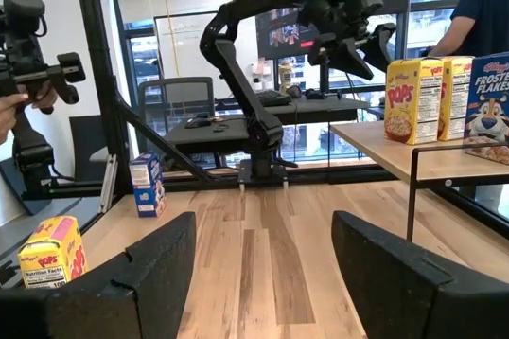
1. In the image from the wrist camera, what shift lines the gripper up on the yellow cereal box @ (x=53, y=260)? [centimeters]
left: 19.9 cm / down: 13.8 cm
2. Report the distance the yellow cereal box @ (x=53, y=260) lies ahead of the fingertips along the gripper's heading. [centimeters]
16.0 cm
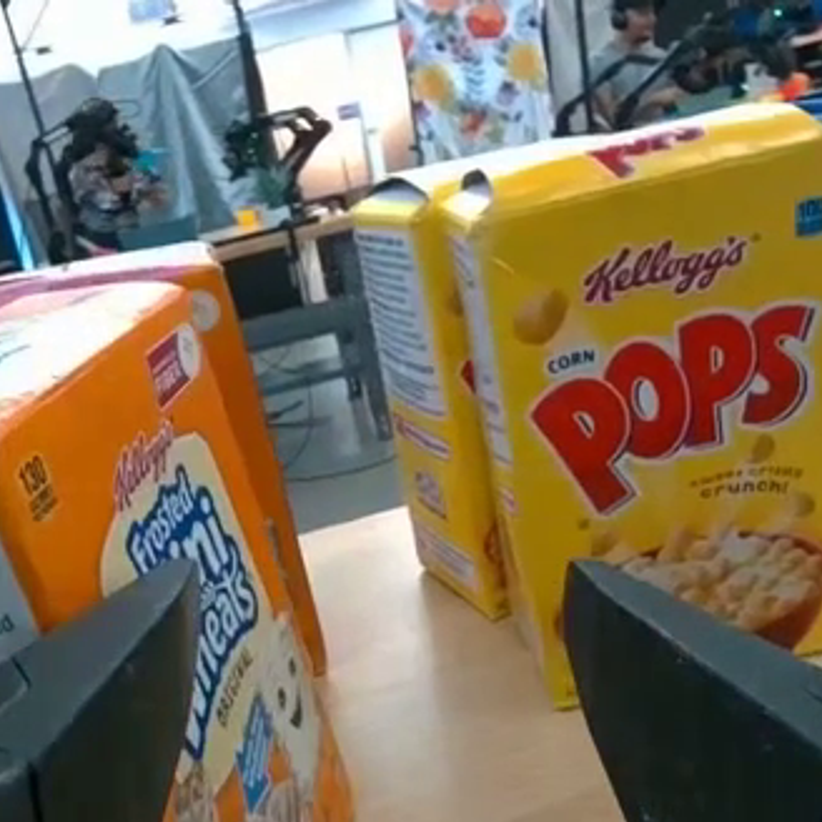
3. In the image from the wrist camera, what shift lines the gripper up on the orange box @ (x=181, y=264)? [centimeters]
left: 4.2 cm / up: 3.3 cm
4. Report the distance the orange box @ (x=181, y=264) lies ahead of the fingertips along the gripper's heading. [centimeters]
9.8 cm
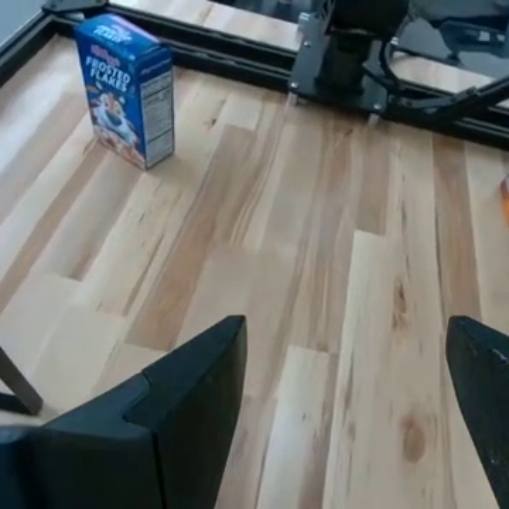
5. In the image from the wrist camera, what shift lines the gripper up on the blue cereal box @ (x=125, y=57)? [centimeters]
left: 16.5 cm / up: 8.3 cm
6. Report the distance the blue cereal box lies ahead of the fingertips along the gripper's heading. [centimeters]
31.3 cm
